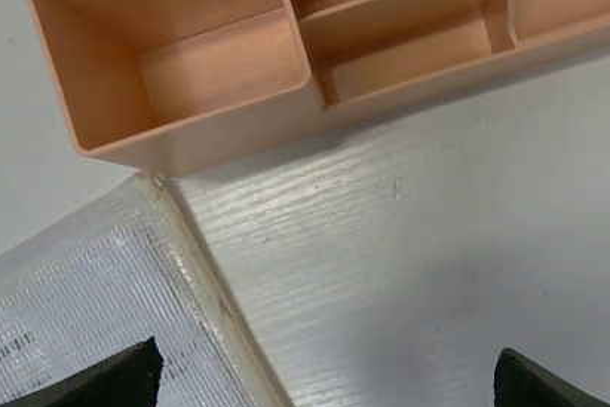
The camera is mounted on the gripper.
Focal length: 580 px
Give the straight-line distance between the peach file rack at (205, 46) and the tool tip. No need to be exact. Tell me briefly. 7 in away.
